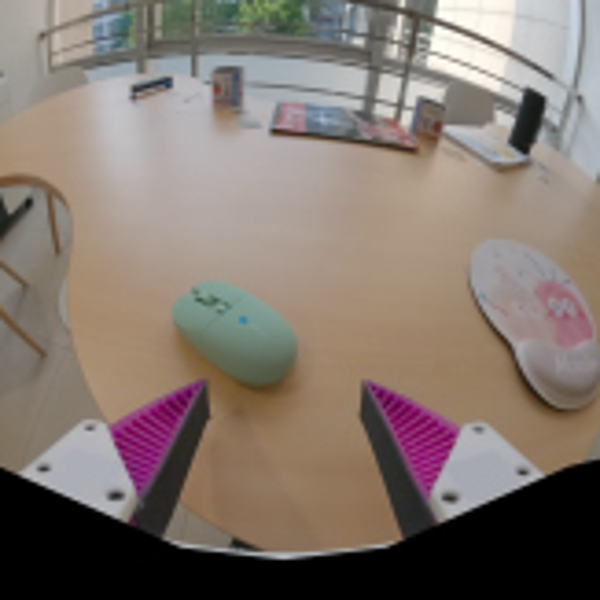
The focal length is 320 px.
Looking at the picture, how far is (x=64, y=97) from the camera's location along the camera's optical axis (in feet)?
2.438

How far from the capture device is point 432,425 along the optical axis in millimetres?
111

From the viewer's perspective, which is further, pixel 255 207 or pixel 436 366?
pixel 255 207

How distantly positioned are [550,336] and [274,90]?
2.037m

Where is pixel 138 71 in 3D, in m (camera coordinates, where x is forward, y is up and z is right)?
(1.585, 1.548, -1.112)

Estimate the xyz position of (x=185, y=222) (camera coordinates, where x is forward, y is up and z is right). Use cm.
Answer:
(32.7, 8.2, -12.4)

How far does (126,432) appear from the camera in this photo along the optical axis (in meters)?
0.100

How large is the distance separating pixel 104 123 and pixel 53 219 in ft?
3.353

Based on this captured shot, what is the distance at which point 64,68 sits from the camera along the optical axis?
1511 mm

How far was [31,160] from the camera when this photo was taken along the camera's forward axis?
0.417m

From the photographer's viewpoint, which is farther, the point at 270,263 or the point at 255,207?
the point at 255,207

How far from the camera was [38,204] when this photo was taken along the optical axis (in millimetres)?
1546

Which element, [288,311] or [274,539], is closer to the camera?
[274,539]

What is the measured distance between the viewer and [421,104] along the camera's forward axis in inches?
21.23

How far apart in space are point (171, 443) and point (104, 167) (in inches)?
18.25

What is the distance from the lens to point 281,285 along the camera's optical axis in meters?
0.285

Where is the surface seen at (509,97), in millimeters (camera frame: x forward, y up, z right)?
(1524, 1343, 1502)

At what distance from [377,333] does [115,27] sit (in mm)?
2609

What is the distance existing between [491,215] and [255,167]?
1.185ft

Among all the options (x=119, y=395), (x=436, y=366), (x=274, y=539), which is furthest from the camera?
(x=436, y=366)

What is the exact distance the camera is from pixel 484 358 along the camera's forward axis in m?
0.252

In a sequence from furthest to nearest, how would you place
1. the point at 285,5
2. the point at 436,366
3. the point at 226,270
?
the point at 285,5, the point at 226,270, the point at 436,366

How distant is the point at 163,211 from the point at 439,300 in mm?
312
